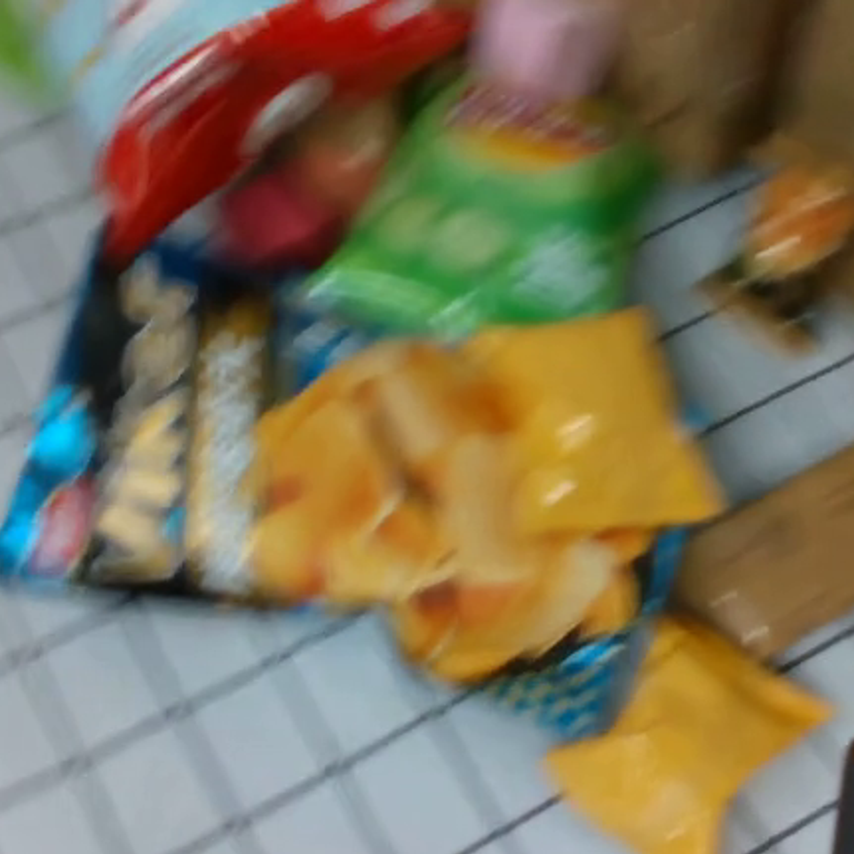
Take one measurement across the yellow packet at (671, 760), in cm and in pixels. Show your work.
Actual size ≈ 8.0 cm
Endpoints: (620, 839), (742, 653)
Size in the image = √((742 − 620)² + (839 − 653)²) = 222 px
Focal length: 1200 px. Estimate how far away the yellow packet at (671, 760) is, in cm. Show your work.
Distance = focal length × actual size / size in the image = 1200 × 8.0 / 222 = 43.2 cm
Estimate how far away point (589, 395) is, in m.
0.42
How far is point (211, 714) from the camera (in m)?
0.45
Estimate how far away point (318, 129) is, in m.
0.48
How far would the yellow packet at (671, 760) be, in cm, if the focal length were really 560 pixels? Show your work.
Distance = focal length × actual size / size in the image = 560 × 8.0 / 222 = 20.2 cm
